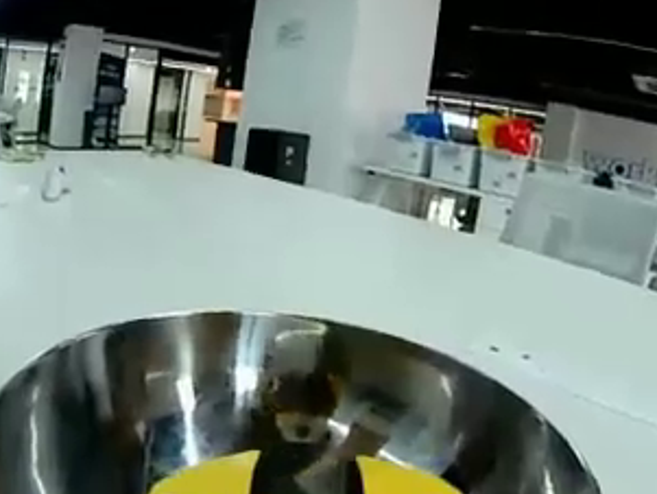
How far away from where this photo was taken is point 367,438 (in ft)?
0.58

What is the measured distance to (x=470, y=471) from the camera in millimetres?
153

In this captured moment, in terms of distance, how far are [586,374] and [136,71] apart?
6.23 metres

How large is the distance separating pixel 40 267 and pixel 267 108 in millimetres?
2946

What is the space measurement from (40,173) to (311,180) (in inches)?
83.01

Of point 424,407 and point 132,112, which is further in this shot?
point 132,112

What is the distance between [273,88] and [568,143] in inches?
238.53

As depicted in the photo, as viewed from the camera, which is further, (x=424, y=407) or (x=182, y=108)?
(x=182, y=108)

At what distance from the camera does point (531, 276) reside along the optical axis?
768 mm

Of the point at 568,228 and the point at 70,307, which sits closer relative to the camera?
the point at 70,307

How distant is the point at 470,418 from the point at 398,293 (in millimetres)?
404

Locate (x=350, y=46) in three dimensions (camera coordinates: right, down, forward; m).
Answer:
(0.148, -1.266, 2.731)

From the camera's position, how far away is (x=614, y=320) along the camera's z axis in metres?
0.59

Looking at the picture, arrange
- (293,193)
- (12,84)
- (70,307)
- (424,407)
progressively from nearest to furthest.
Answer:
(424,407) → (70,307) → (293,193) → (12,84)

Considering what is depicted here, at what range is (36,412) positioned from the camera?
0.431 ft

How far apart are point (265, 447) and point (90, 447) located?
0.238 ft

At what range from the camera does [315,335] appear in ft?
0.68

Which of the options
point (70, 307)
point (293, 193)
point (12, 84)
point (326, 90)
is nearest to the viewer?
point (70, 307)

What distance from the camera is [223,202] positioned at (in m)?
0.97

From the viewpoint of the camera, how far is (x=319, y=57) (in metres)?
2.89

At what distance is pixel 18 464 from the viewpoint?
0.360 ft

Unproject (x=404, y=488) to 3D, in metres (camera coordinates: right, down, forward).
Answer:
(0.017, 0.052, 0.089)

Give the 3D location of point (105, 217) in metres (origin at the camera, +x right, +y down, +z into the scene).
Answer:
(-0.367, -0.048, 0.697)
